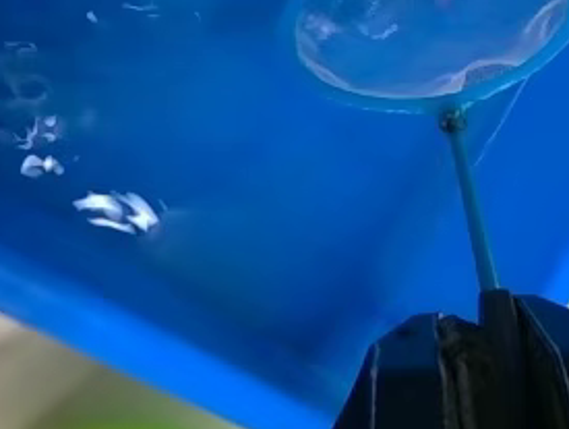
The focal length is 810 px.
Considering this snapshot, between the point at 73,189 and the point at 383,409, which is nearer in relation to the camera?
the point at 383,409

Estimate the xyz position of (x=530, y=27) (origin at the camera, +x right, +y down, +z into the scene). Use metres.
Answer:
(0.056, -0.043, 0.181)

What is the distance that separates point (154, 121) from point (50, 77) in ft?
0.081

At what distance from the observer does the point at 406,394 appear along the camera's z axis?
0.070 m

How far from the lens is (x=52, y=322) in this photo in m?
0.134

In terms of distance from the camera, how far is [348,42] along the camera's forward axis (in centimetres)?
18.3

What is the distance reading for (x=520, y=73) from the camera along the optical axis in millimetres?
179

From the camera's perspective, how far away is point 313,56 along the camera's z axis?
0.179m

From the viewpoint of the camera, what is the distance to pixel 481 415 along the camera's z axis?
0.070m

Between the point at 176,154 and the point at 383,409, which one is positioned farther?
the point at 176,154

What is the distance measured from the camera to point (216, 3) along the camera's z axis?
204 millimetres

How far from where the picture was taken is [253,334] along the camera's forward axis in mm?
219

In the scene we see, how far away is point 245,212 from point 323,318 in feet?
0.126

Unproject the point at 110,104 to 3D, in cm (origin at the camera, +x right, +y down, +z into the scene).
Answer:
(-3.9, -2.5, 19.8)

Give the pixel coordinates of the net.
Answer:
(435,7)

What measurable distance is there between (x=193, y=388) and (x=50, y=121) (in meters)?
0.075
